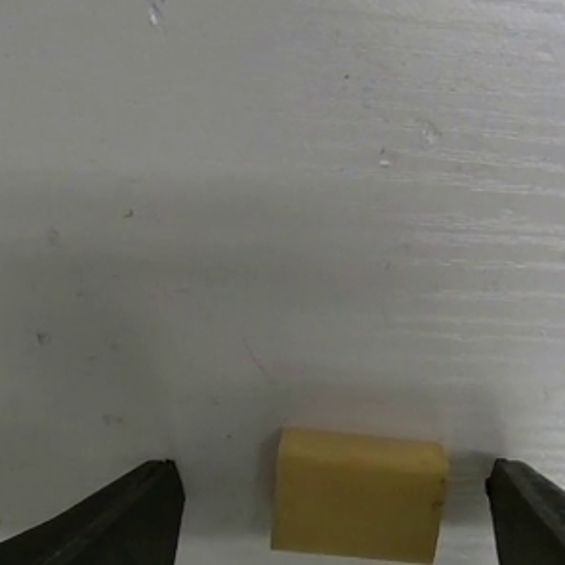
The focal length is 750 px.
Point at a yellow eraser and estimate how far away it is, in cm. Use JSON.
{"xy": [359, 493], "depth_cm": 14.3}
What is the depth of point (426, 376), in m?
0.145
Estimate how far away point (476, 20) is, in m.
0.124
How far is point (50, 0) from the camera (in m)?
0.122
